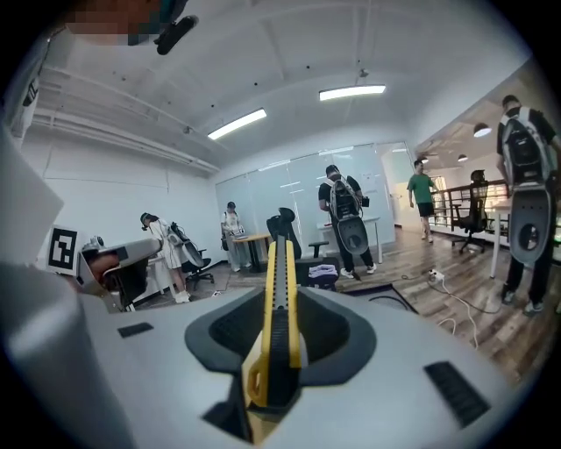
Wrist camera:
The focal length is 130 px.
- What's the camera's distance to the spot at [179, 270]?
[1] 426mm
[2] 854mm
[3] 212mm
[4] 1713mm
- [4]
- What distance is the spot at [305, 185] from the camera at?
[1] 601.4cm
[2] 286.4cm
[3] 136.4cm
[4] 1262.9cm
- [2]
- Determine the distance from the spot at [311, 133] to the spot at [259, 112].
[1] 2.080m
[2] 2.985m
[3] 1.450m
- [3]
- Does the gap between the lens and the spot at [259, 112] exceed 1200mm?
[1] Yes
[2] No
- [1]
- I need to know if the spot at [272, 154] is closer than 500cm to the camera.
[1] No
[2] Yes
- [2]
